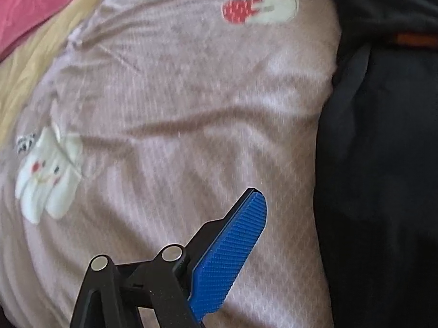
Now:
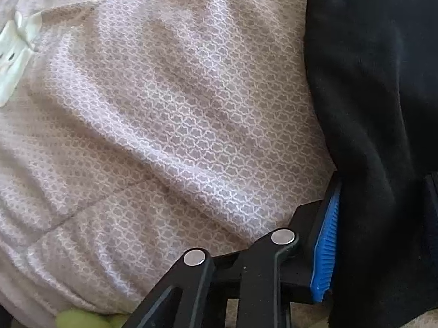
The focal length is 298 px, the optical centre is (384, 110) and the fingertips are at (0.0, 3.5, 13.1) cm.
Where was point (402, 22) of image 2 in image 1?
[400, 162]
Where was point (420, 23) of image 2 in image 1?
[414, 163]
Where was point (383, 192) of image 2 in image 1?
[381, 311]
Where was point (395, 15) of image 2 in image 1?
[394, 157]
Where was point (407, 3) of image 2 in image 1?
[402, 145]
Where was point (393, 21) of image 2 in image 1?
[392, 164]
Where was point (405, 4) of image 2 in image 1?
[401, 146]
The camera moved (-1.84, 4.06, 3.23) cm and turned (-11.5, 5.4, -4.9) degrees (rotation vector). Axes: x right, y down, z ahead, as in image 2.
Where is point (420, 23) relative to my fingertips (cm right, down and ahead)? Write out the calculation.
Match in image 1: (414, 163)
Lens distortion: small
With the camera's turn undone = (414, 163) rotated by (11.5, -5.4, 4.9) degrees = (384, 104)
Parallax in y = 104 − 23 = 81 px
Pixels from centre = 104 − 110 = -6 px
Depth = (focal length × move down − pixels from centre × move ahead) ÷ parallax = (298 × 4.06 − (-6) × 3.23) ÷ 81 = (1209.88 − (-19.38)) ÷ 81 = 1229.26 ÷ 81 = 15.2 cm
Right of the camera ≈ 1.9 cm
Down from the camera ≈ -4.6 cm
From the fingertips = (right, down, depth) − fingertips = (1.9, -4.6, 15.2) − (0.0, 3.5, 13.1) = (1.9, -8.1, 2.1) cm
Between the fingers? no
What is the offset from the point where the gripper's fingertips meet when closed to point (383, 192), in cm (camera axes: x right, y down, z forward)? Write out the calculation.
Match in image 1: (381, 311)
Lens distortion: too large to triangulate
Depth by eye ≈ 10.2 cm
Right of the camera = (x − centre x) × depth ÷ focal length = (383 − 384) × 10.2 ÷ 298 = 0.0 cm
Down from the camera = (y − centre y) × depth ÷ focal length = (192 − 110) × 10.2 ÷ 298 = 2.8 cm
From the fingertips = (right, down, depth) − fingertips = (0.0, 2.8, 10.2) − (0.0, 3.5, 13.1) = (0.0, -0.7, -2.9) cm
Between the fingers? maybe
